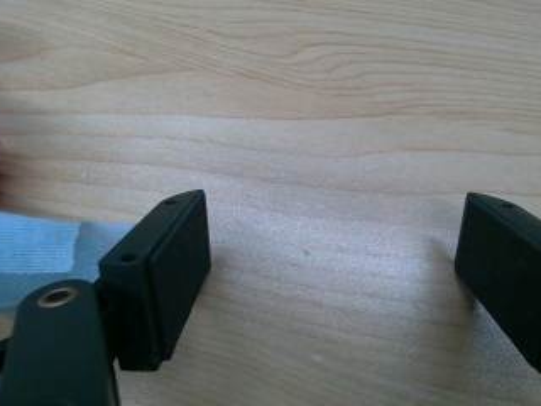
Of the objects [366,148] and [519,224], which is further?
[366,148]

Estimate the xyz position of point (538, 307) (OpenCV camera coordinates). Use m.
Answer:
(0.047, 0.018, 0.060)

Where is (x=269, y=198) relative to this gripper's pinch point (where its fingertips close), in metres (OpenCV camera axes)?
(-0.019, -0.008, 0.002)

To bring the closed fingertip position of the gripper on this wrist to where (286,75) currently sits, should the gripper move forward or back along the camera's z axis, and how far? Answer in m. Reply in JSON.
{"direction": "forward", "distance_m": 0.027}

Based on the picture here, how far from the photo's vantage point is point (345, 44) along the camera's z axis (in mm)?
144

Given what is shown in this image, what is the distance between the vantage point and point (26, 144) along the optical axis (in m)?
0.13

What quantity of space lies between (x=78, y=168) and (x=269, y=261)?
7.0 cm

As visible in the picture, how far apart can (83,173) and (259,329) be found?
0.08 meters

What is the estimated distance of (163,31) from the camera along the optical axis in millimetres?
155

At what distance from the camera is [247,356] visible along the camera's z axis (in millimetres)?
92

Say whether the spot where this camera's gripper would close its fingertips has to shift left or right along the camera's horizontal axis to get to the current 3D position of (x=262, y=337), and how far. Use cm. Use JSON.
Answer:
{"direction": "left", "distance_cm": 2.1}

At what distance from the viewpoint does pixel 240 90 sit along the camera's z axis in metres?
0.14

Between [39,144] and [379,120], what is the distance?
115 millimetres

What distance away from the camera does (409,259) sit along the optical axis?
0.329 feet

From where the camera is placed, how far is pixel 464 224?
0.275 ft

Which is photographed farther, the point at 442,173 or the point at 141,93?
the point at 141,93

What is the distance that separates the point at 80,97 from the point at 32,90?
1.9cm

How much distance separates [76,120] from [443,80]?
13.3 centimetres

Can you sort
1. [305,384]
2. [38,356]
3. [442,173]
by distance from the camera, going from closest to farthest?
1. [38,356]
2. [305,384]
3. [442,173]

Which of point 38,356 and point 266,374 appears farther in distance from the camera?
point 266,374

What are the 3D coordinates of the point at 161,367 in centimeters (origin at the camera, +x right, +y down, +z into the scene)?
(-2.7, 4.1, 9.3)

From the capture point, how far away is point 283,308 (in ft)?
0.32

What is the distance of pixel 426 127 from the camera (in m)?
0.12

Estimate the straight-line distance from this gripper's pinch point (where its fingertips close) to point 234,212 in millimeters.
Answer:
30

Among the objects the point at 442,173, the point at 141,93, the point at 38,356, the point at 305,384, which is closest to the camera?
the point at 38,356

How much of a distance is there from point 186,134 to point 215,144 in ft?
0.04

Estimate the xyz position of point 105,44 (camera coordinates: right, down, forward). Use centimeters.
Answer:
(-6.5, -6.3, 15.3)
